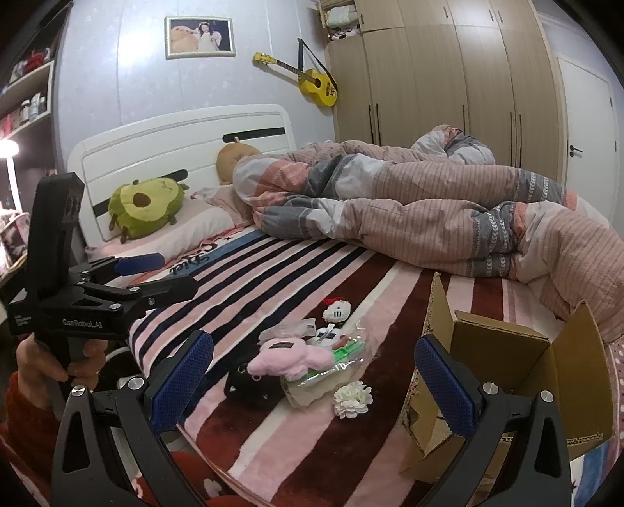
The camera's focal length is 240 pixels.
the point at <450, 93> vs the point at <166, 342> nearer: The point at <166, 342>.
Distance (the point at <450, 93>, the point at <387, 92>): 568mm.
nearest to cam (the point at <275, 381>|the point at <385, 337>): The point at <275, 381>.
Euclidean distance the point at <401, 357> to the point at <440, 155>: 740mm.
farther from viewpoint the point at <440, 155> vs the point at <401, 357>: The point at <440, 155>.
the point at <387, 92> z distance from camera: 1628mm.
